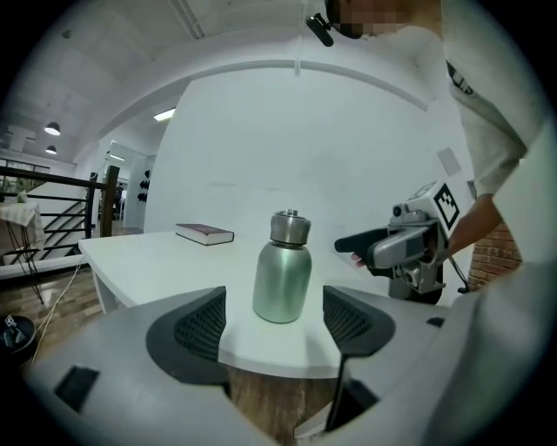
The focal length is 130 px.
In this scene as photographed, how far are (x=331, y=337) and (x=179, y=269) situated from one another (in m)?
0.30

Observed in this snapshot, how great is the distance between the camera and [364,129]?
2.150 ft

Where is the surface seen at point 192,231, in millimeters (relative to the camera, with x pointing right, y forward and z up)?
(-332, 461, -33)

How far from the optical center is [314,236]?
689 mm

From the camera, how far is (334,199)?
680 mm

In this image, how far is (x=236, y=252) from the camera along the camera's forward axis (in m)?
0.44

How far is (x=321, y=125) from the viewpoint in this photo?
67.9 centimetres

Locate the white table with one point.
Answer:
(139, 261)

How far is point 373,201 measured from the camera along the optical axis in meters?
0.66

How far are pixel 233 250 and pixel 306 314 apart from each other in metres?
0.35

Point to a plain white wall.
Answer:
(261, 130)

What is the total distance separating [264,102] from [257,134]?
284mm

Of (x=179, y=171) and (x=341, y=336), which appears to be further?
(x=179, y=171)

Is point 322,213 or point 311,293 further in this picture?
point 322,213

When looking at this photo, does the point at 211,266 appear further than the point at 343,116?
No

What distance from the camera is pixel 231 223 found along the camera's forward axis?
0.73m

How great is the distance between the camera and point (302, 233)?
15.9 cm

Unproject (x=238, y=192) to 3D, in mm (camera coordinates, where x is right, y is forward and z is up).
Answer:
(-227, 723, 176)

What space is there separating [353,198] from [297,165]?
1.205ft
